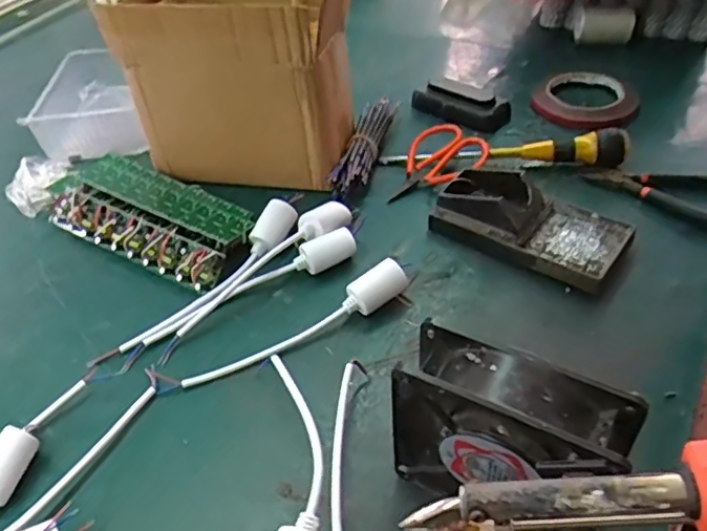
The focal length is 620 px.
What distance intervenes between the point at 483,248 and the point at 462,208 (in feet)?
0.131

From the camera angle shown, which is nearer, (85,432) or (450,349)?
(450,349)

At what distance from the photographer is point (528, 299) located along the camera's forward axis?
49.4 cm

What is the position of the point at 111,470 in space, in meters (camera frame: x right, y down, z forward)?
(-0.162, 0.137, 0.412)

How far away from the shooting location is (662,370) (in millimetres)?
449

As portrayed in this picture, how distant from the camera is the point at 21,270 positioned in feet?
1.847

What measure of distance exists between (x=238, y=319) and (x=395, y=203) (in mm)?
198

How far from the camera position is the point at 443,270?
1.736ft

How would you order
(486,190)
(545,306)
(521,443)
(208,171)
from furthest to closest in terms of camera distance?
(208,171), (486,190), (545,306), (521,443)

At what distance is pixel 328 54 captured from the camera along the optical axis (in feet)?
1.784

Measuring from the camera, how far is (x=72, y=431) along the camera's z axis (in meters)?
0.442

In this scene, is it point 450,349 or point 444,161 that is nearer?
point 450,349

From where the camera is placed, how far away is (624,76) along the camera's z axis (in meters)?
0.773

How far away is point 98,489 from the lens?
40.3cm

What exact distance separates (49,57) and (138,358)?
63.3 centimetres

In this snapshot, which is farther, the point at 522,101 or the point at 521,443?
the point at 522,101

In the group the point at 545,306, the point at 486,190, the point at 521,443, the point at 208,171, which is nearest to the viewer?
the point at 521,443

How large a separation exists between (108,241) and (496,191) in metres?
0.360

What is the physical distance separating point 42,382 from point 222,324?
0.142 m

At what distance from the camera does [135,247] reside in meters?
0.548

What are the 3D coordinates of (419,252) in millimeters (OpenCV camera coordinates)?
(58, -12, 548)

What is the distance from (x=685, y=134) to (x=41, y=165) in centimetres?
67.2

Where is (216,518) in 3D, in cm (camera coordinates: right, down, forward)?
(-8.7, 16.0, 39.0)
